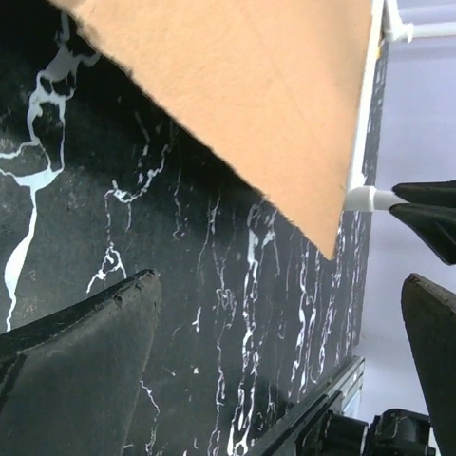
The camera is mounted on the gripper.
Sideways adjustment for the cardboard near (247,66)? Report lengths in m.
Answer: Compared with the fingertips, the cardboard near (247,66) sits off to the side by 0.014m left.
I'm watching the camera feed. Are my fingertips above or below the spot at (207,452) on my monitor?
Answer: In the photo, the fingertips are above the spot at (207,452).
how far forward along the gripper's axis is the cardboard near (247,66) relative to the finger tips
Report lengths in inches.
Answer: In the pointing direction, the distance still to close between the jaws and the cardboard near (247,66) is 3.2in.
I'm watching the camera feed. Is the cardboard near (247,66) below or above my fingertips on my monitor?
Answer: In the image, the cardboard near (247,66) is above the fingertips.
